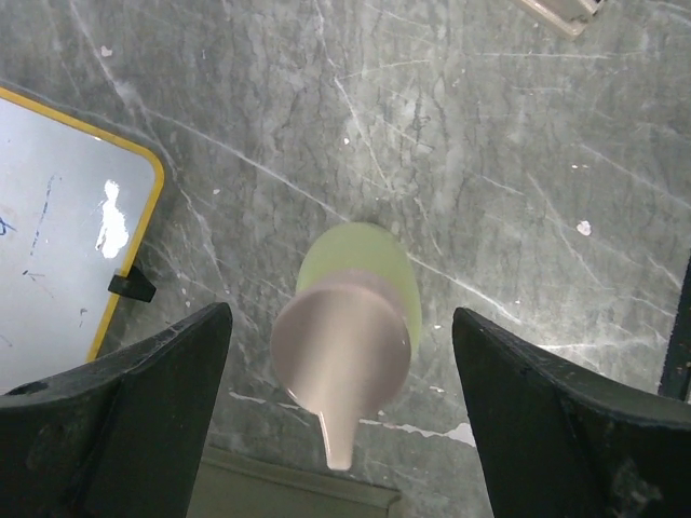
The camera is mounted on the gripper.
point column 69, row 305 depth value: 31 centimeters
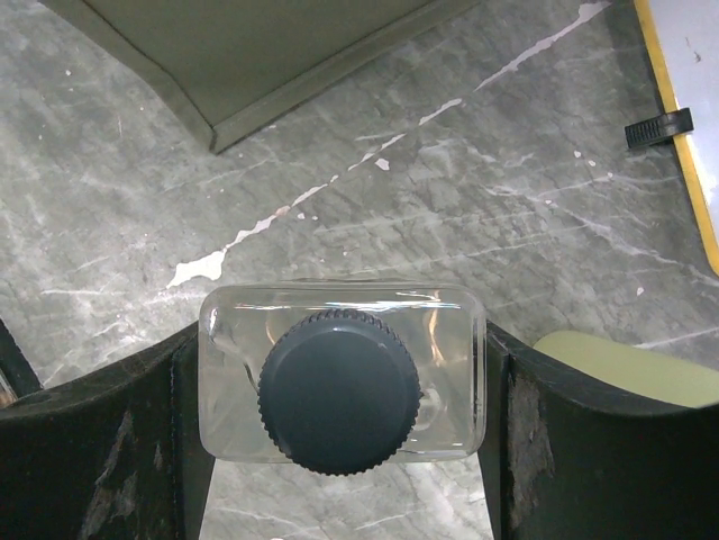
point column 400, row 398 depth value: 9 centimeters
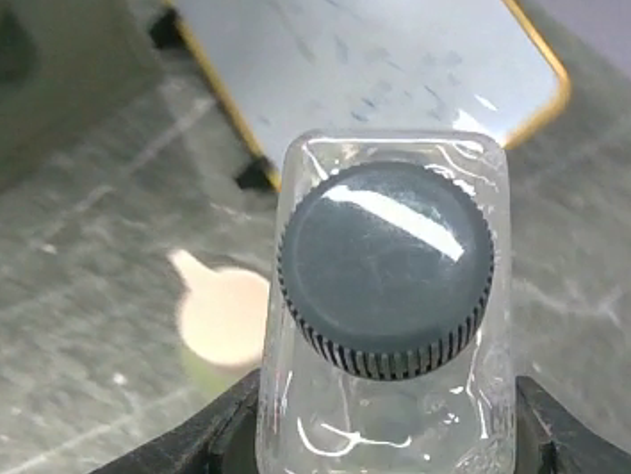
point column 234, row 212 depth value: 56 centimeters
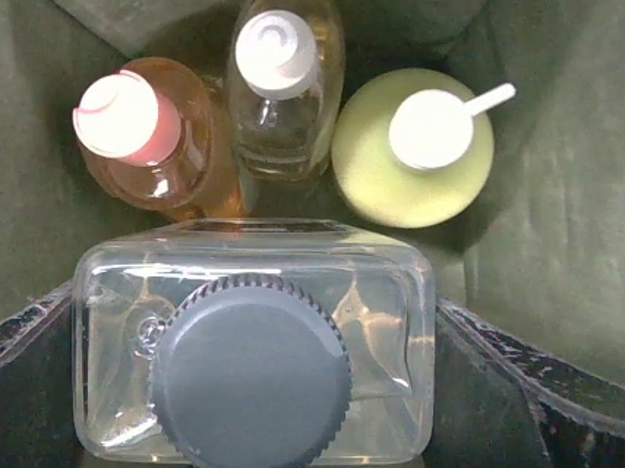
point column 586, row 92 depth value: 20 centimeters
